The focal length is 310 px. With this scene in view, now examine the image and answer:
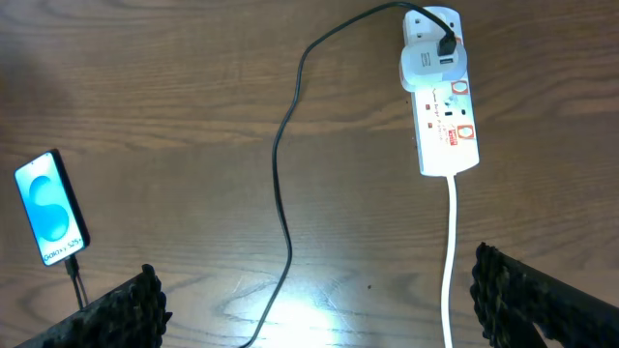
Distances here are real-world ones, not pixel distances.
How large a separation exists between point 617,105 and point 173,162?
0.559 meters

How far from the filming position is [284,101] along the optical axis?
423 millimetres

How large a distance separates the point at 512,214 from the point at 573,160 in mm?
94

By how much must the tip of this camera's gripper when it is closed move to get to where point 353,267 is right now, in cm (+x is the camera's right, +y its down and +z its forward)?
(5.9, 8.3, 29.6)

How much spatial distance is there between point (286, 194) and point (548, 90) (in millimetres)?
347

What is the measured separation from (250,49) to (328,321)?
1.233 ft

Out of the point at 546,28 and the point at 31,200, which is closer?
the point at 546,28

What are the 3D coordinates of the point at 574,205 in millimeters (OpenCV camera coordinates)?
(311, 38, 359)

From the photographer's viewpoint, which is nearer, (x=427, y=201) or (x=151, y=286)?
(x=151, y=286)

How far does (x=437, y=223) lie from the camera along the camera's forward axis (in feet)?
1.248

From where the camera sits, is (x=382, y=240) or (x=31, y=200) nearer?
(x=382, y=240)

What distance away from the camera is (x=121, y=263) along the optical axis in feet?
1.444

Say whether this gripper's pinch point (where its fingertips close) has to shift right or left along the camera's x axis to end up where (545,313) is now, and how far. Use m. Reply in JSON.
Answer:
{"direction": "right", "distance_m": 0.050}

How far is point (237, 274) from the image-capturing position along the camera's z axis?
41.3 centimetres

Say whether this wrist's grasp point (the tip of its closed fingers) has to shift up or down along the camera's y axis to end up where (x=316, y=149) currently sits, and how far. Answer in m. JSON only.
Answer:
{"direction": "up", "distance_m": 0.065}

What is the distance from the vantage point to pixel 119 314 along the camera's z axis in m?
0.072

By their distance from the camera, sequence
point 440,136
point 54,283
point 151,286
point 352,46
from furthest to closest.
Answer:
point 54,283, point 352,46, point 440,136, point 151,286

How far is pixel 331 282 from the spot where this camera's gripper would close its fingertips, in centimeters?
31.8

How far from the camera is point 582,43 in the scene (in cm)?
37.7

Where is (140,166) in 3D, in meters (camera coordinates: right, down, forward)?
(-0.237, -0.008, 0.447)

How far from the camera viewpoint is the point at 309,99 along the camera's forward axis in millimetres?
418

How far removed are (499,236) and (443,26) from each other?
25.4cm

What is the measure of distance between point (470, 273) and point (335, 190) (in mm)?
187

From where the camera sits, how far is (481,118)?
1.263 feet

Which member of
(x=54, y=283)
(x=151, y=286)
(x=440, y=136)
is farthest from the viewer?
(x=54, y=283)

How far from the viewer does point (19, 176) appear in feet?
1.539

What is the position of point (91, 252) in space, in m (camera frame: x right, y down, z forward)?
(-0.310, 0.116, 0.449)
